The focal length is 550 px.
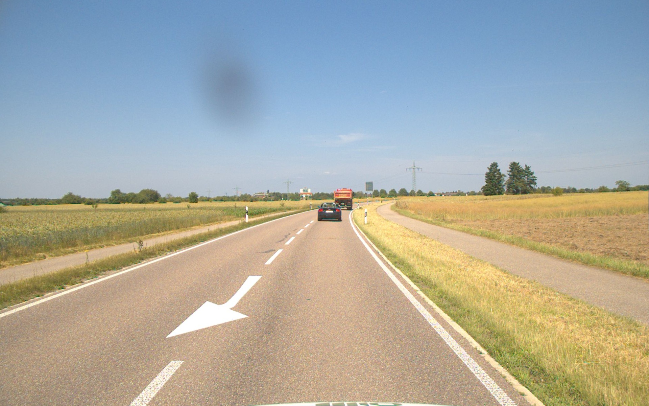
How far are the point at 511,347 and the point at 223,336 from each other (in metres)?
3.16

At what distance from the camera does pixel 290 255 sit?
15.1 m

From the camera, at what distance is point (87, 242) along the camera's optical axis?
26.0 metres

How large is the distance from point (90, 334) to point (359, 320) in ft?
10.6

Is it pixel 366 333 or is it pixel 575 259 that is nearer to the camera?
pixel 366 333

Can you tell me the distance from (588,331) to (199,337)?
4700mm

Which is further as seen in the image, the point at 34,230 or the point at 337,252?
the point at 34,230

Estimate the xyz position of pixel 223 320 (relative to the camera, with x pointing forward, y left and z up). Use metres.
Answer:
(6.95, 1.35, -1.46)

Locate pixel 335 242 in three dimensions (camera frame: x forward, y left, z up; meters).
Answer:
(19.60, -0.19, -1.47)

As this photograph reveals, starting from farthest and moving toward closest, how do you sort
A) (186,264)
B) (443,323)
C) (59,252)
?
(59,252) > (186,264) > (443,323)

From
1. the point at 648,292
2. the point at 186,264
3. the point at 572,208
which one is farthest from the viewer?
the point at 572,208

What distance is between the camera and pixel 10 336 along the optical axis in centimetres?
609

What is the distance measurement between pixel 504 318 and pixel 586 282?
6.39 m

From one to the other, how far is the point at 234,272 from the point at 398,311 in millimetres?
4809

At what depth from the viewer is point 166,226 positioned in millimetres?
38576

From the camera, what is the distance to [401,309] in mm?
7757

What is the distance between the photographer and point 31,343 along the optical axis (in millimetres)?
5728

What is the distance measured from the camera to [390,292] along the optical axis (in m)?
9.26

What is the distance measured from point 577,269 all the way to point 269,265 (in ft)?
26.8

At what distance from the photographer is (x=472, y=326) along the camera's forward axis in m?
6.74

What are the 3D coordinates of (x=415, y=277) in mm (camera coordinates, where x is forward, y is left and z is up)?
(11067, -1732, -1500)

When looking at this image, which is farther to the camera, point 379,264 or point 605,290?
point 379,264

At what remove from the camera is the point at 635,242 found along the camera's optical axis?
894 inches
